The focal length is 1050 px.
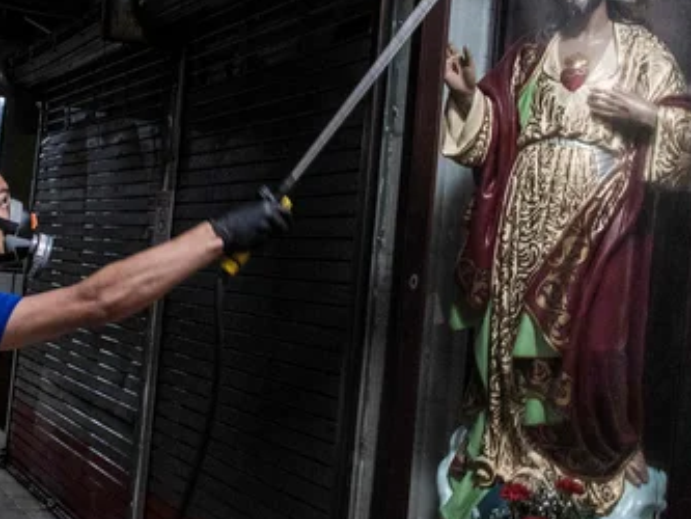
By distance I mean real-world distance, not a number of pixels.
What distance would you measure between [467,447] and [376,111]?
138 cm

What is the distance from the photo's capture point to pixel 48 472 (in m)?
9.63

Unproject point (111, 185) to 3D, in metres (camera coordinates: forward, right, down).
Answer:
(8.78, -1.99, -0.62)

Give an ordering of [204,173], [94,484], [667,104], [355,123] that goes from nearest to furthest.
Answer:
[667,104], [355,123], [204,173], [94,484]

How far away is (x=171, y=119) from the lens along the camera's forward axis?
7589 mm

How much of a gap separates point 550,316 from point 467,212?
52 cm

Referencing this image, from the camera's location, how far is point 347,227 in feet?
17.9

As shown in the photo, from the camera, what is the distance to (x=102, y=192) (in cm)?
897

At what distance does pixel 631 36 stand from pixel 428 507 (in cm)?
196

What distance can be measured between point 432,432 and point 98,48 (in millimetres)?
5624

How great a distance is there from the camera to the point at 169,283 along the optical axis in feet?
9.56

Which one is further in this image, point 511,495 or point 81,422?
point 81,422

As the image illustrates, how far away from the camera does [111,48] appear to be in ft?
28.0

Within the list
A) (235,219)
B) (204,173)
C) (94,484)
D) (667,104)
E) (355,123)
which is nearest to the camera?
(235,219)

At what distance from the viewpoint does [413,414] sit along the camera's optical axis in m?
3.97

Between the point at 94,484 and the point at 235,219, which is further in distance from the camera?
the point at 94,484

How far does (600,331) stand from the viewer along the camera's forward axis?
12.9 ft

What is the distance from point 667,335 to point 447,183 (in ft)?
3.30

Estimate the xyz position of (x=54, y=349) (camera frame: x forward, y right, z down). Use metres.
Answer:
(9.76, -2.73, 0.85)

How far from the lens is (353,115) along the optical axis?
18.0 ft

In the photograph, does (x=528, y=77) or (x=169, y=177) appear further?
(x=169, y=177)

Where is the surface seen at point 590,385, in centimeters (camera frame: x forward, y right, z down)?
(398, 89, 46)

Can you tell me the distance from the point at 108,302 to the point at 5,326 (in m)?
0.32
